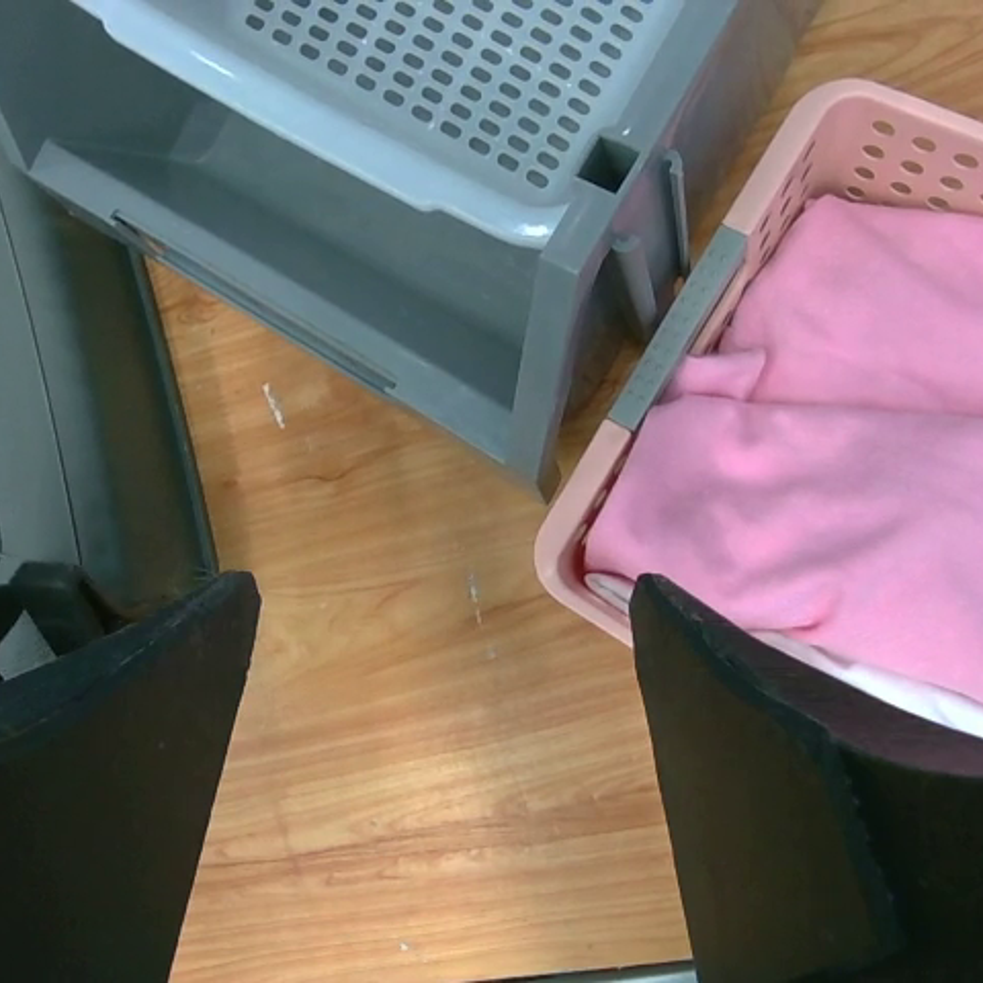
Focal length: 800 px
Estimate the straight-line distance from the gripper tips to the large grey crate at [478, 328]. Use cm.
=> Approximately 24.9 cm
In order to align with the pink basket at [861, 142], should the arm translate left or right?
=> Right
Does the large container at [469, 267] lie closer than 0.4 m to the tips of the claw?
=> Yes
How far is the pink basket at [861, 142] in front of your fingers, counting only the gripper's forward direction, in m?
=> Approximately 0.202 m
